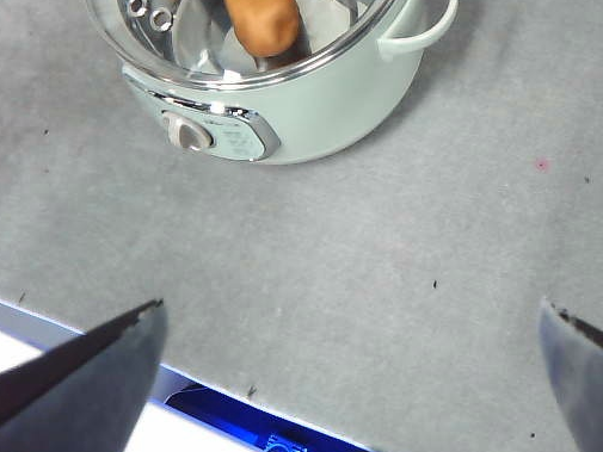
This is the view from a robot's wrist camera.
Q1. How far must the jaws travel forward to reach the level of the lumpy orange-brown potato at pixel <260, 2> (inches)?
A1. 12.1 inches

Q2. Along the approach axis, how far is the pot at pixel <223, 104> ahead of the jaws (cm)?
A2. 24.6 centimeters

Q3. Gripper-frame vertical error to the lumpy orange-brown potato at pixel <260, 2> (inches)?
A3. Up: 2.8 inches

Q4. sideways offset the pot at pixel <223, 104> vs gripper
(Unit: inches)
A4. Left: 3.7 inches

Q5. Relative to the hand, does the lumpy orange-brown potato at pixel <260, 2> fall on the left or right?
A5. Left

